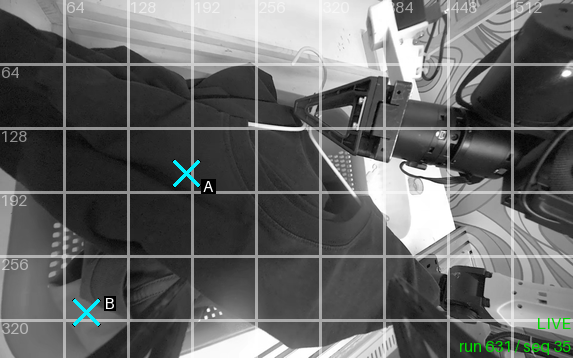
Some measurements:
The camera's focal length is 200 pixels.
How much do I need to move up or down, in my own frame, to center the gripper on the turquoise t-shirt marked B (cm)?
The turquoise t-shirt marked B is 7 cm down.
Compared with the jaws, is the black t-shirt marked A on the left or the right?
I'd say left.
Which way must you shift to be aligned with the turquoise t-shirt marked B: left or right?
Looks like left.
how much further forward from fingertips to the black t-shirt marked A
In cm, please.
Roughly 8 cm ahead of the tips.
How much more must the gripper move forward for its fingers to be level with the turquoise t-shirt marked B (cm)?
The turquoise t-shirt marked B is 3 cm ahead.
